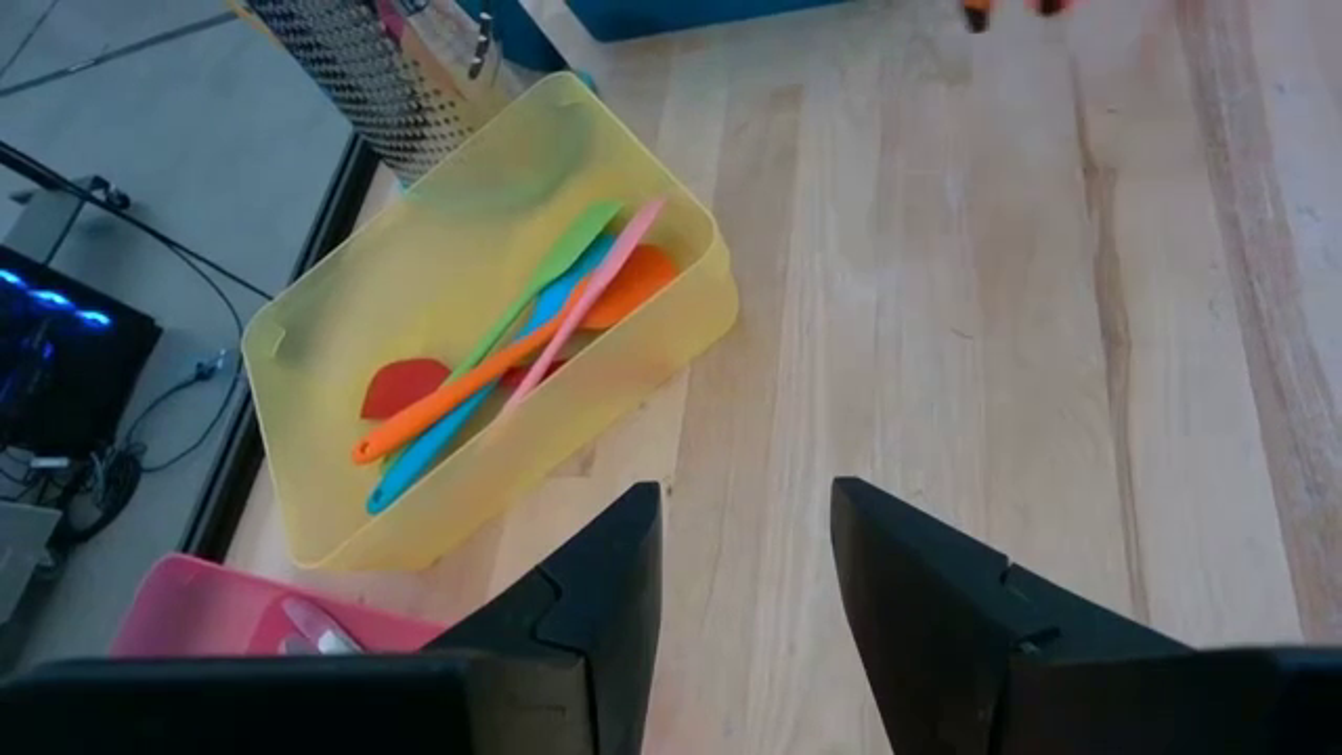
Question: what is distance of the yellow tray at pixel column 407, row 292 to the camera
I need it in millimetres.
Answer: 441 millimetres

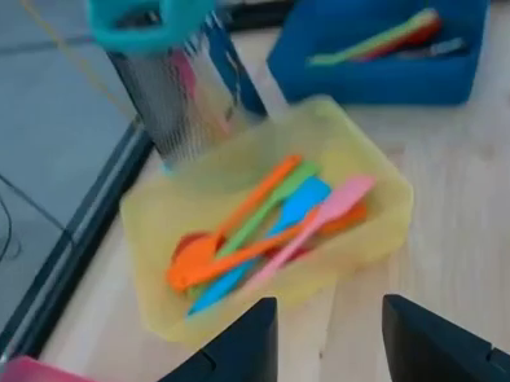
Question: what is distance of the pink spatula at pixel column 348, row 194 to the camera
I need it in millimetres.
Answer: 428 millimetres

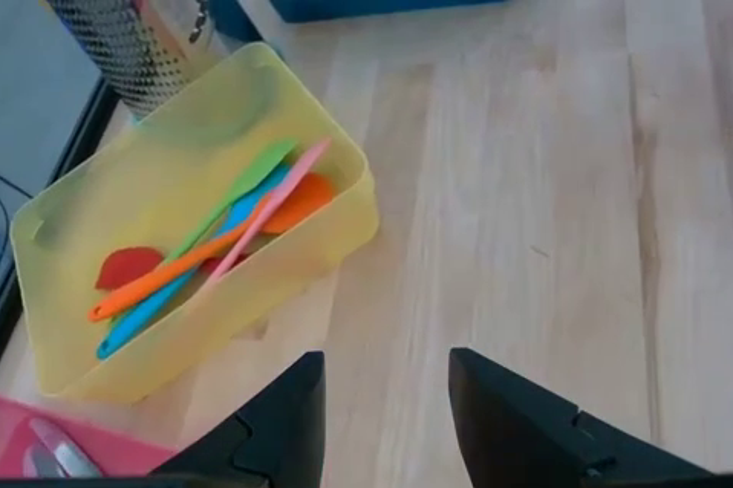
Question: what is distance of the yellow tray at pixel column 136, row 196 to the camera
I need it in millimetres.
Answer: 433 millimetres

